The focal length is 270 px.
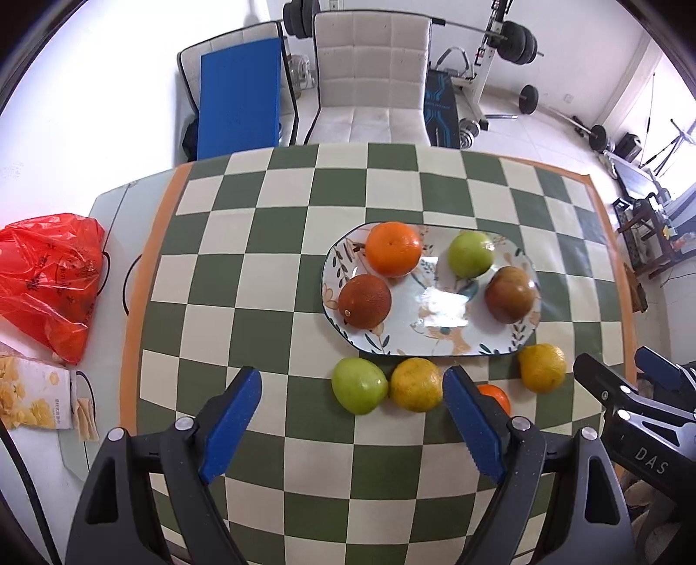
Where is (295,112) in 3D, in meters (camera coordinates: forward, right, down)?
(0.842, -0.213, -0.709)

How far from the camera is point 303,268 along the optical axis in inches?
12.82

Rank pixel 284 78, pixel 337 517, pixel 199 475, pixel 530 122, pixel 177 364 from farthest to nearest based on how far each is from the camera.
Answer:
pixel 530 122 > pixel 284 78 > pixel 177 364 > pixel 337 517 > pixel 199 475

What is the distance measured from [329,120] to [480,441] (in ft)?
3.314

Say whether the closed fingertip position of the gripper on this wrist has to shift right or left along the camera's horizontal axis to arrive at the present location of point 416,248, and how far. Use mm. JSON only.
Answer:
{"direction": "right", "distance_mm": 71}

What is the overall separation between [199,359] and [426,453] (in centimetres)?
30.1

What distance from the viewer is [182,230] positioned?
1.154 feet

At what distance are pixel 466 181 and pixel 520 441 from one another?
0.393 metres

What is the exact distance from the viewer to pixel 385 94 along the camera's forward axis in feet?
2.533

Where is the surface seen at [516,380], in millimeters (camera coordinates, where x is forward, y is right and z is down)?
(276, 208, 106)

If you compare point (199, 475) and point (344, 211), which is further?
point (344, 211)

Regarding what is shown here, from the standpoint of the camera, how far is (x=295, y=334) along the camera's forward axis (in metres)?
0.302

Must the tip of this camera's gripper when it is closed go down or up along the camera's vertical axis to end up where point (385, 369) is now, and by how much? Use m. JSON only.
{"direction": "down", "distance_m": 0.048}

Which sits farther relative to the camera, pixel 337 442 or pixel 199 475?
pixel 337 442

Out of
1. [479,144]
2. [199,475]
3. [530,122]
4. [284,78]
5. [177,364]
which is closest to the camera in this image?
[199,475]

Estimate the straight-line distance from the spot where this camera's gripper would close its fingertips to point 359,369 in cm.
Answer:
12.4

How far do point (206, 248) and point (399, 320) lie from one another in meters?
0.282

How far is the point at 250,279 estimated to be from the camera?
1.062 ft

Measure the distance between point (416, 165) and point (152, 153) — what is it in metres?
0.822

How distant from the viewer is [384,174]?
364mm

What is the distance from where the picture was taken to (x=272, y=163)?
37.9cm

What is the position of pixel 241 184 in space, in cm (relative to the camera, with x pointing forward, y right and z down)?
(37.0, -17.2, -17.4)

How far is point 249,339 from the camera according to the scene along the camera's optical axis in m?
0.302

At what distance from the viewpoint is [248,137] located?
69.8 centimetres

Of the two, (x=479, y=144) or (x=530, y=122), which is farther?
(x=530, y=122)

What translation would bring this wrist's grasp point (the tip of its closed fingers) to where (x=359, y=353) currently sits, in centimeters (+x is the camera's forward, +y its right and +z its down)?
(16.4, 1.0, 3.1)

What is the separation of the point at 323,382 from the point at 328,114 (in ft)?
3.082
